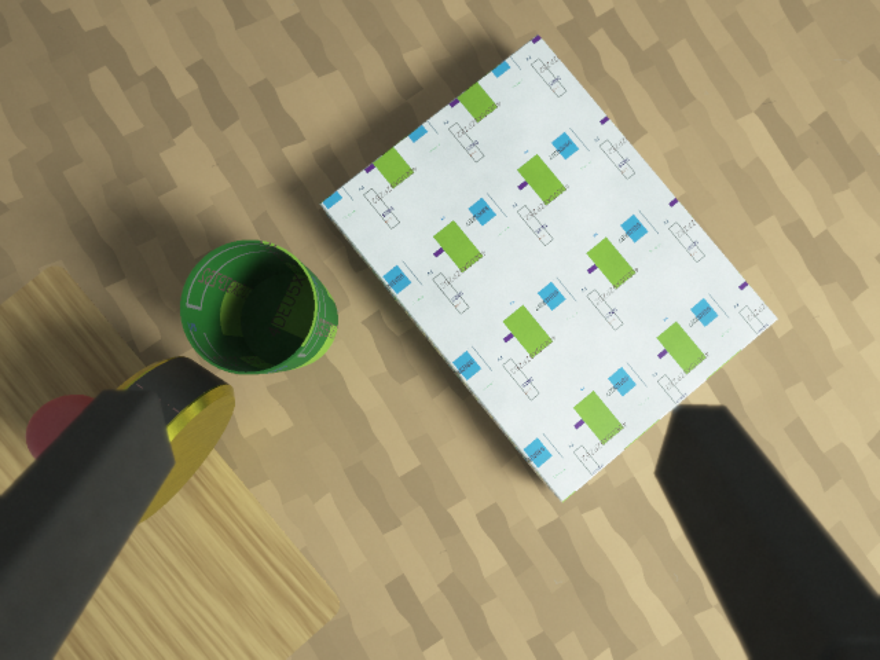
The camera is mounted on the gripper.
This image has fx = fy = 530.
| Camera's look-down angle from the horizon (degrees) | 86 |
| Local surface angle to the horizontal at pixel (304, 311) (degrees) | 0 |
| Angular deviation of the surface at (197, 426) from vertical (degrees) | 0 |
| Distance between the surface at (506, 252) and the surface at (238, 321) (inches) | 6.3 |
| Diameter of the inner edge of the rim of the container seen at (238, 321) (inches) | 2.4 |
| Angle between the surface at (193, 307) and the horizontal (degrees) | 90 |
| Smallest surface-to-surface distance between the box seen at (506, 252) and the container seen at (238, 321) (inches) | 1.0 |
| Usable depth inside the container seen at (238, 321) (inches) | 2.8 |
